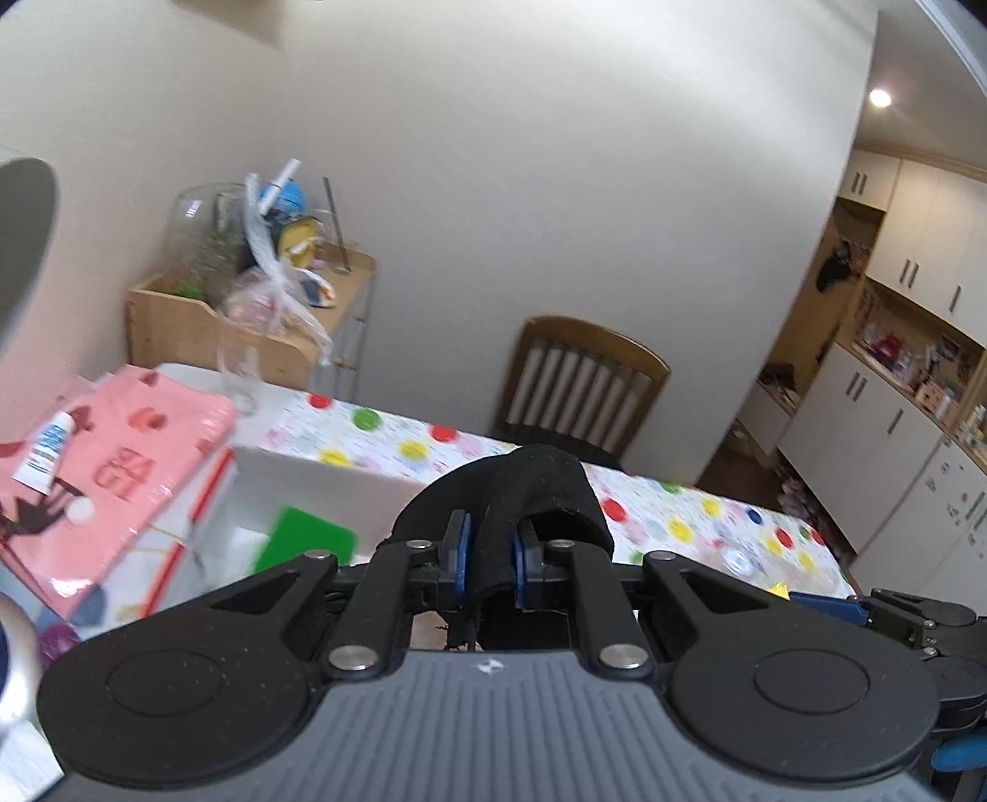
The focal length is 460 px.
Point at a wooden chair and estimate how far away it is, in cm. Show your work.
Position in the image: (583, 386)
Edge pixels: (508, 369), (648, 414)
Apparent size = √((648 - 508)² + (414 - 369)²) = 147 px
Physical size ≈ 44.1 cm
Distance from the camera = focal length · physical size / apparent size = 460 · 44.1 / 147 = 138.0 cm
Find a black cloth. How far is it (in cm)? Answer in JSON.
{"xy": [531, 488], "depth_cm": 14.0}
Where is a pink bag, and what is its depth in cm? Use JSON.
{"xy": [124, 463], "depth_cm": 40.7}
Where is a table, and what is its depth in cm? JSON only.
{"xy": [710, 525], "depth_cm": 67.4}
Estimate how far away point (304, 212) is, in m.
1.013
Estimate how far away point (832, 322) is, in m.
2.496
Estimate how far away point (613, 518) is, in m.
0.626
